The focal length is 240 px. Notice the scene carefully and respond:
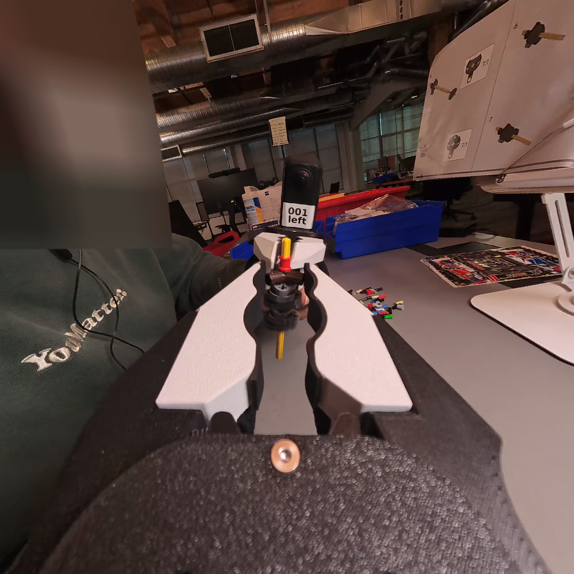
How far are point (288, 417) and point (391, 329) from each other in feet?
0.612

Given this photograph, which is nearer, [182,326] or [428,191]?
[182,326]

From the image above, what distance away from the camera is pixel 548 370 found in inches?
8.76

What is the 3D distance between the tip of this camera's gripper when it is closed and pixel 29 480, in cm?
22.5

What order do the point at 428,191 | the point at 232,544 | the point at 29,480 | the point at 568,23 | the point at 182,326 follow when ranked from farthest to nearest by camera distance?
the point at 428,191
the point at 568,23
the point at 29,480
the point at 182,326
the point at 232,544

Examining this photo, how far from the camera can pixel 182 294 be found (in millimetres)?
455

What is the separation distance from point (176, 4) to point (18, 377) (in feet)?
15.211

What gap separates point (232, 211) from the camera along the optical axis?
4720mm

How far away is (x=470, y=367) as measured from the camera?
244 millimetres

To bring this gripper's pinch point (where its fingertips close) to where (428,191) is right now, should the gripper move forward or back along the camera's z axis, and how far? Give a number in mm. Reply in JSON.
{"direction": "forward", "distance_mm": 3216}

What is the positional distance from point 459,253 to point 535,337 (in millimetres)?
339

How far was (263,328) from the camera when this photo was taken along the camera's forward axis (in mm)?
404

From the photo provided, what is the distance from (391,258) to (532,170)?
33.8cm

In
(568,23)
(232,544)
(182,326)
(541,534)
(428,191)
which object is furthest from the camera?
(428,191)

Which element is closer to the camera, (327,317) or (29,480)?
(327,317)

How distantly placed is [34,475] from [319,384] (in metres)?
0.227

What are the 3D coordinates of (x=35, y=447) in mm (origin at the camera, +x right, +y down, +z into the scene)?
(-175, 112, 168)

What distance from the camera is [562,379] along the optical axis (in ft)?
0.693

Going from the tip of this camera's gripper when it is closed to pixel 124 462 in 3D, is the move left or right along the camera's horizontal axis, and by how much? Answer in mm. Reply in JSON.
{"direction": "left", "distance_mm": 35}

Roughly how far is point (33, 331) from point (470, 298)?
49.7 centimetres

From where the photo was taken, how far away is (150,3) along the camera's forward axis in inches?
102.62

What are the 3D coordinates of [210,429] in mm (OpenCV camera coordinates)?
(-19, 35, 59)

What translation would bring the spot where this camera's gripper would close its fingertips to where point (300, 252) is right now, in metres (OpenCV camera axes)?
(0.010, -0.011, 0.023)

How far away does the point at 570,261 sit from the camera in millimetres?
326

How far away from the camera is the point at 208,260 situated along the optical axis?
46.6 cm

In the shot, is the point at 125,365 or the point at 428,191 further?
the point at 428,191

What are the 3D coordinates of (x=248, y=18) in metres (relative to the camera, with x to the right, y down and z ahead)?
(-0.430, -3.004, 2.696)
